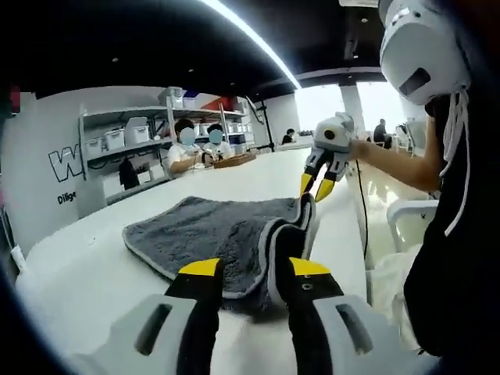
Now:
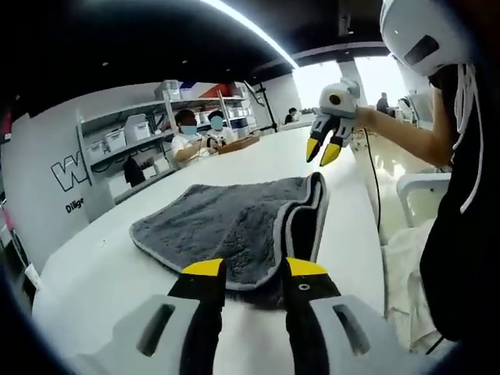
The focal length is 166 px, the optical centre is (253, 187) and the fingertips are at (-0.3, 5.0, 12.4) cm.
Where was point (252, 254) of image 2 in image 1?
[242, 265]
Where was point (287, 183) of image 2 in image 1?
[279, 204]
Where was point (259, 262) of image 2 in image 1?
[248, 271]
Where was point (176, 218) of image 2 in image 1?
[169, 227]
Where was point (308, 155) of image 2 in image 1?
[303, 189]
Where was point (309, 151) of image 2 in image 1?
[304, 186]
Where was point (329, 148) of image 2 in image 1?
[323, 183]
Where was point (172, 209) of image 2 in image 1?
[166, 217]
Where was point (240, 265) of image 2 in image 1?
[231, 275]
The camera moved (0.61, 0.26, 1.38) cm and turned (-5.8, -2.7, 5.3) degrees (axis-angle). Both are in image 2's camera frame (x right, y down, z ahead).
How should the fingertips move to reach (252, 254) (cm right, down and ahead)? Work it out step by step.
Match in image 1: (242, 265)
Lens distortion: small
Corrected for the turn = (242, 265) rotated by (5.8, 2.7, -5.3) degrees = (256, 246)
Disparity in y = 246 - 254 = -8 px, too small to triangulate
Depth ≈ 15.9 cm
Right of the camera ≈ -0.1 cm
Down from the camera ≈ 6.8 cm
From the fingertips = (right, down, depth) - fingertips = (-0.1, 6.8, 15.9) - (-0.3, 5.0, 12.4) = (0.2, 1.8, 3.5) cm
Between the fingers? no
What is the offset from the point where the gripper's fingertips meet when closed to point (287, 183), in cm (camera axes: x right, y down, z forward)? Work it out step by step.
Match in image 1: (279, 204)
Lens distortion: small
Corrected for the turn = (279, 204) rotated by (5.8, 2.7, -5.3) degrees = (288, 184)
Disparity in x = 288 - 287 = 1 px, too small to triangulate
Depth ≈ 28.5 cm
Right of the camera = (x - centre x) × depth / focal length = (287 - 253) × 28.5 / 166 = 5.8 cm
Down from the camera = (y - centre y) × depth / focal length = (183 - 187) × 28.5 / 166 = -0.7 cm
From the fingertips = (right, down, depth) - fingertips = (5.8, -0.7, 28.5) - (-0.3, 5.0, 12.4) = (6.1, -5.7, 16.1) cm
Between the fingers? no
